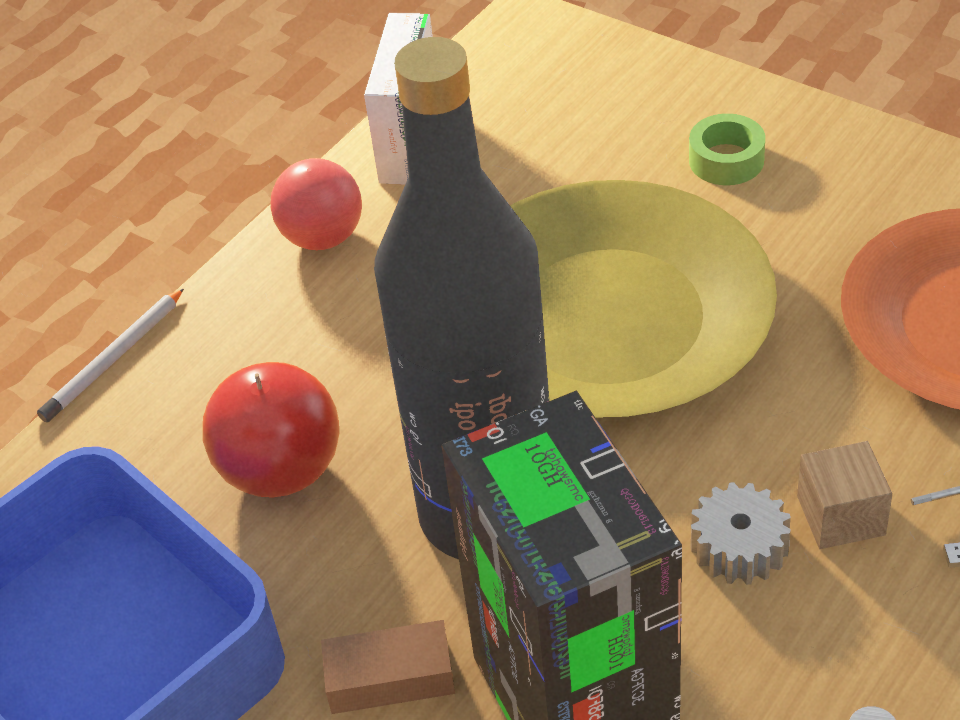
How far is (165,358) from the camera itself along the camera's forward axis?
1011 millimetres

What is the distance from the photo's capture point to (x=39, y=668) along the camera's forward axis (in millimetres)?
866

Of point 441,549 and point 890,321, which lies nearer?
point 441,549

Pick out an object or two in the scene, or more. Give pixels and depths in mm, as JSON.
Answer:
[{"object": "box", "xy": [565, 570], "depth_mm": 677}, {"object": "pen", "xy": [108, 357], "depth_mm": 1004}]

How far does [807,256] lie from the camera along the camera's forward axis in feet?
3.365

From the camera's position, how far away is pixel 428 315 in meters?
0.756

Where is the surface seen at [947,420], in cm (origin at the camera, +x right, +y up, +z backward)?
(25.7, -3.3, -93.1)

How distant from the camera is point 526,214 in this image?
1.042m

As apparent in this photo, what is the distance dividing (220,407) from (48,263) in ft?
4.636

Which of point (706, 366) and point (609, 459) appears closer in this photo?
point (609, 459)

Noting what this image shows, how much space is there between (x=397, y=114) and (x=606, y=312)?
0.609ft

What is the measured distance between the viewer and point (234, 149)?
236.1 centimetres

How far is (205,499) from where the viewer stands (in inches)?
36.84

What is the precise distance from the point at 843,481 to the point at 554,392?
174 mm

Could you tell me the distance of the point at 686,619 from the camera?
858 millimetres

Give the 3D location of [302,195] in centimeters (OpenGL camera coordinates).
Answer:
(-10.7, 10.0, -102.3)

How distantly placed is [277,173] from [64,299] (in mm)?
342

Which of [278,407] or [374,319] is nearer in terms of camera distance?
[278,407]
